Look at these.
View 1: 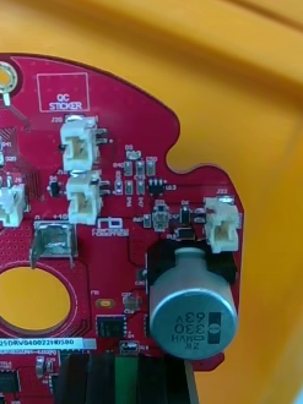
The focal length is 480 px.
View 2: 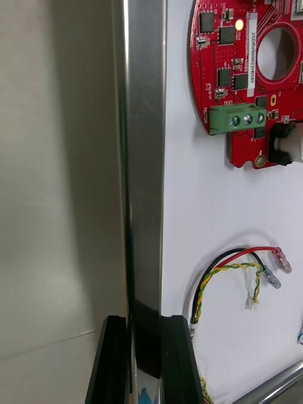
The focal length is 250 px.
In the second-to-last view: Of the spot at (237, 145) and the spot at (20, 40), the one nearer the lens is the spot at (20, 40).
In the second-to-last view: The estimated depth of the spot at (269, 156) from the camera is twenty-four centimetres.
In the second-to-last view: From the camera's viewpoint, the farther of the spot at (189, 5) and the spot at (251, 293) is the spot at (251, 293).
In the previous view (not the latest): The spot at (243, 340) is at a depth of twenty-four centimetres.
